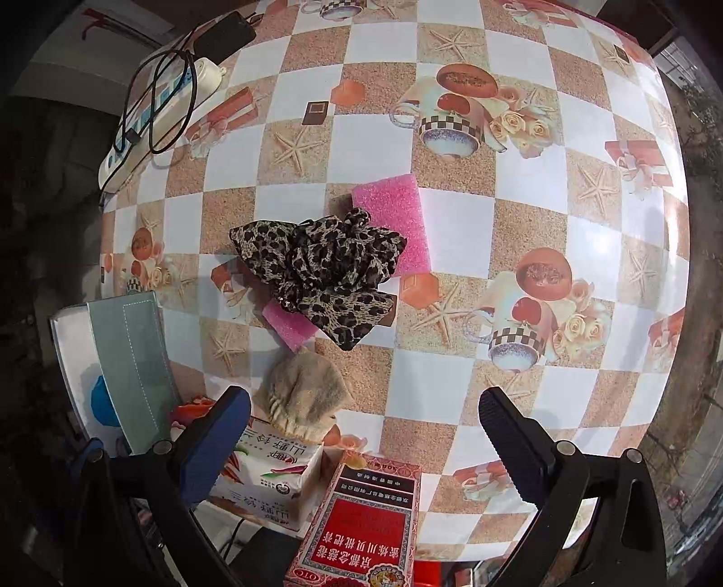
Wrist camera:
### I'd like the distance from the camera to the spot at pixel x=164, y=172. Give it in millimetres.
230 mm

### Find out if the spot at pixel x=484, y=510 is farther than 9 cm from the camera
yes

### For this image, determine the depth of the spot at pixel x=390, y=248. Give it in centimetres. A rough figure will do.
17 cm

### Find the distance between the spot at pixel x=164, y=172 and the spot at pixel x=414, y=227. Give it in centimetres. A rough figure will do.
29 cm

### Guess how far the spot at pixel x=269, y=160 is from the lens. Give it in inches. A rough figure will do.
8 in

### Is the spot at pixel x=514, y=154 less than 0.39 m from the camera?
yes

